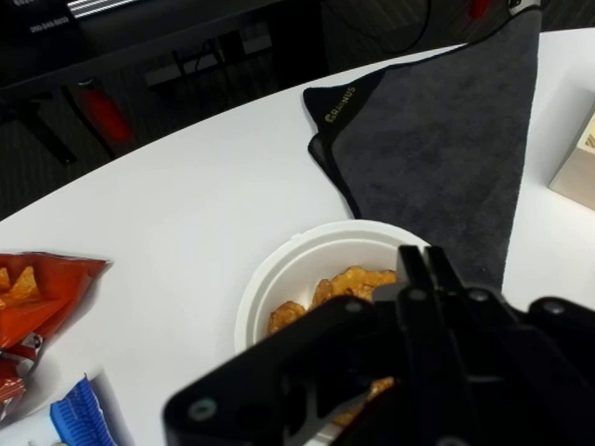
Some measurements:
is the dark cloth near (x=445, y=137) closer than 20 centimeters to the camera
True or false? false
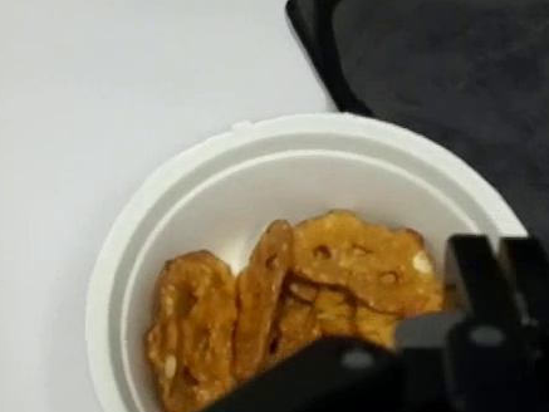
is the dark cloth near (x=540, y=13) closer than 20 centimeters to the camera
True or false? false
